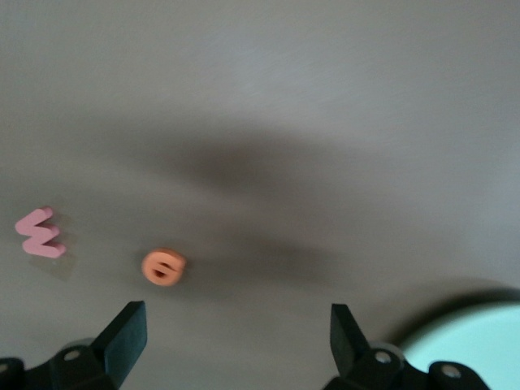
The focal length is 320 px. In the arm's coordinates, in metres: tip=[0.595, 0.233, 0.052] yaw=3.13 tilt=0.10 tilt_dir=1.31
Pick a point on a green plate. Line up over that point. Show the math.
Green plate: at (478, 350)
Spot straight below the gripper: (248, 262)
Error right in the image ≈ 0.170 m
Error up in the image ≈ -0.069 m
Image right, in the arm's axes = (cos(yaw), sin(yaw)) = (cos(3.13), sin(3.13)) = (-1.000, 0.012)
Image up, in the arm's axes = (-sin(yaw), cos(yaw)) = (-0.012, -1.000)
Move = error right * image right + error up * image up = 0.170 * (-1.000, 0.012) + (-0.069) * (-0.012, -1.000) = (-0.169, 0.071) m
New position = tip + move = (0.595, 0.233) + (-0.169, 0.071) = (0.426, 0.304) m
Length of the move = sqrt((-0.169)^2 + 0.071^2) = 0.183 m
Lined up before the move (within 0.02 m)? 0.183 >= 0.02, so no
